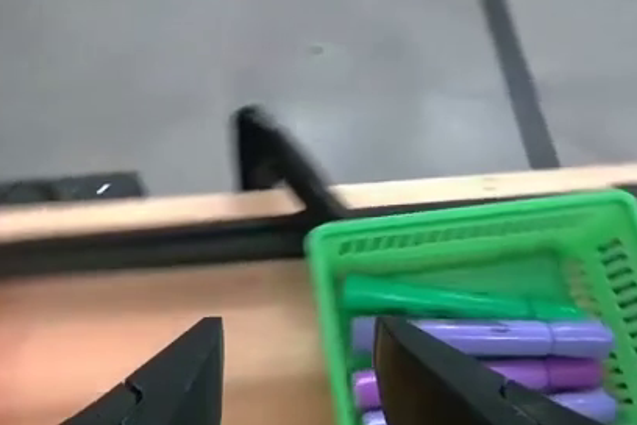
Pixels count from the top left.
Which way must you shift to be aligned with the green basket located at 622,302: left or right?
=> right
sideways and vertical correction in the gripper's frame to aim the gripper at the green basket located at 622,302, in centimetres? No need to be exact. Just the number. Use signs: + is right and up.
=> (17, -5)
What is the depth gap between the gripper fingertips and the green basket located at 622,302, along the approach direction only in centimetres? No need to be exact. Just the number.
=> 12
